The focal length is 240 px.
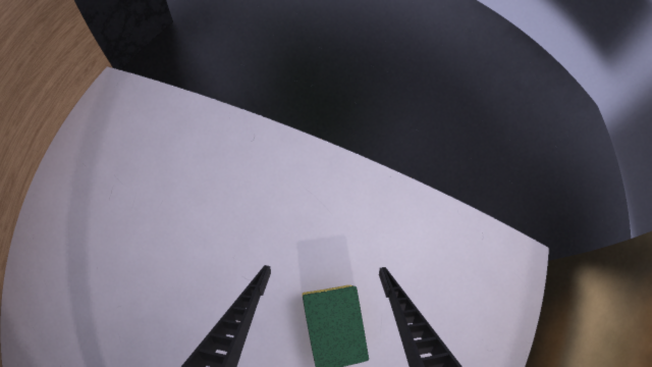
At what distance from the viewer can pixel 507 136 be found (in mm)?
1304

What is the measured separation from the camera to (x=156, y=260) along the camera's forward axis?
244 mm

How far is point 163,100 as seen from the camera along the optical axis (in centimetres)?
33.3

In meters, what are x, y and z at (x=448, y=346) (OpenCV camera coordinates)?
(0.171, 0.226, 0.244)

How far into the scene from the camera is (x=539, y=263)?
0.302m

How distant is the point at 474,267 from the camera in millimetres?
290

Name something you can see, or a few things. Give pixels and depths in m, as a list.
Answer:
- sponge (335, 326): 0.218 m

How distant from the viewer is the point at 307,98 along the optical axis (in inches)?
46.27

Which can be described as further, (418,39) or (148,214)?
(418,39)

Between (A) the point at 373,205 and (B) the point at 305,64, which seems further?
(B) the point at 305,64

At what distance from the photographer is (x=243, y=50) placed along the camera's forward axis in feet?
4.201

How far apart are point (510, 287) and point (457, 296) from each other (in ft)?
0.400

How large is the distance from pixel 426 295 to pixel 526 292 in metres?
0.225

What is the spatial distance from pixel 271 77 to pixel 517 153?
167.4 centimetres

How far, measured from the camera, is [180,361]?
20.0cm

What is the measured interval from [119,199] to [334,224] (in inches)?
12.88

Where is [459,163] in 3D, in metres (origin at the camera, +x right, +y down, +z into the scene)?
(0.731, -0.108, 1.147)

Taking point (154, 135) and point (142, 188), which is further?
point (154, 135)
